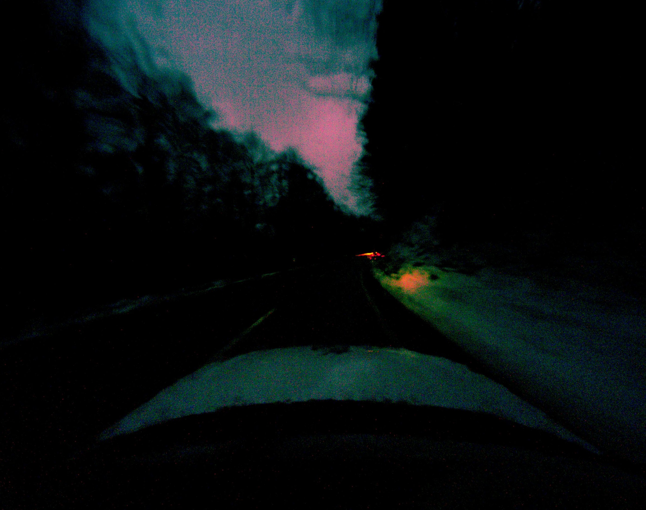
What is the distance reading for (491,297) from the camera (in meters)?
6.14

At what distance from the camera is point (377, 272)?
1656cm

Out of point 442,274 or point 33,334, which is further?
point 442,274

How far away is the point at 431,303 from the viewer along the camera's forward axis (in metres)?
6.76

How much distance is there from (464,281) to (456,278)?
0.65m

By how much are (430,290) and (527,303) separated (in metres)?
3.29

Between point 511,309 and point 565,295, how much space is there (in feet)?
3.52

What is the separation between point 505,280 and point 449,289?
1.53 metres

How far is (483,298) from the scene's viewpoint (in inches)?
245

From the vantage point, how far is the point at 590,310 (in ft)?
13.5

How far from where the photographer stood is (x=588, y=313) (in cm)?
407

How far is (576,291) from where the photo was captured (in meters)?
4.98

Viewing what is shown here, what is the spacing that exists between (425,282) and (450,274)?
101 cm

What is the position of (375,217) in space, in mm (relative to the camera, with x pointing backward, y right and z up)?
(-32065, 6311, 4715)

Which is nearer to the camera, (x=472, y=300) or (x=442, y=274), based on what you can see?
(x=472, y=300)

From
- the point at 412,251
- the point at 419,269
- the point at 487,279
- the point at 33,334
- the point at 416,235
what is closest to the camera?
the point at 33,334

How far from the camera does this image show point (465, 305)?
19.9 feet

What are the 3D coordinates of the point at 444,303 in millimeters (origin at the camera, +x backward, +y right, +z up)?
(-6536, 3178, -1332)

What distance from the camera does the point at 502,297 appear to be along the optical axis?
232 inches

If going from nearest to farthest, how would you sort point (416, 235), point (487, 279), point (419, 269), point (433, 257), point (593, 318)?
1. point (593, 318)
2. point (487, 279)
3. point (433, 257)
4. point (419, 269)
5. point (416, 235)

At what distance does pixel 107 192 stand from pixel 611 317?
17.7 metres

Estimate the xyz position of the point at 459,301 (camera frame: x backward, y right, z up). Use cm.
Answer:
(-646, 354, -127)

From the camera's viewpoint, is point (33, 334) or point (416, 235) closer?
point (33, 334)
